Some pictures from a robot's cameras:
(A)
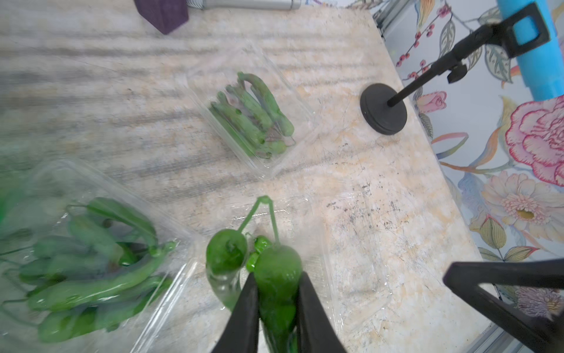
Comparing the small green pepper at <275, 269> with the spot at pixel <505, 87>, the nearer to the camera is the small green pepper at <275, 269>.
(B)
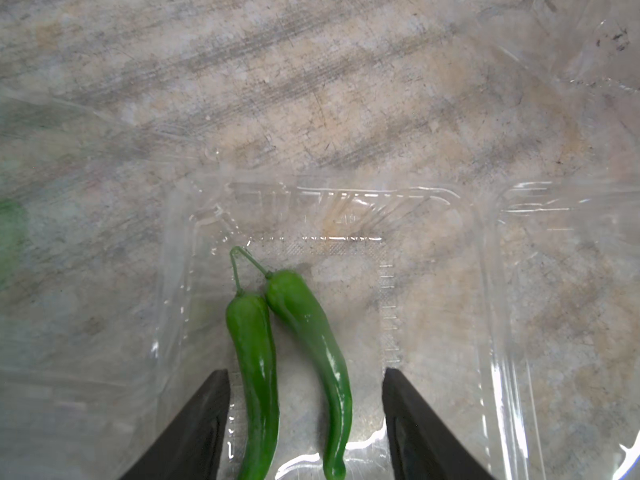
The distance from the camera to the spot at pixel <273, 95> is 0.171 m.
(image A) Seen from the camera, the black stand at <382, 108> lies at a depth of 0.411 m.
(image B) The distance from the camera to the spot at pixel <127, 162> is 0.148 m.
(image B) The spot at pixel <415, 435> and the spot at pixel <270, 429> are 0.077 m apart.
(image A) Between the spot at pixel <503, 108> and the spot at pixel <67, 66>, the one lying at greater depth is the spot at pixel <503, 108>.
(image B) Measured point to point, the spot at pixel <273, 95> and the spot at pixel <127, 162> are 0.095 m apart.
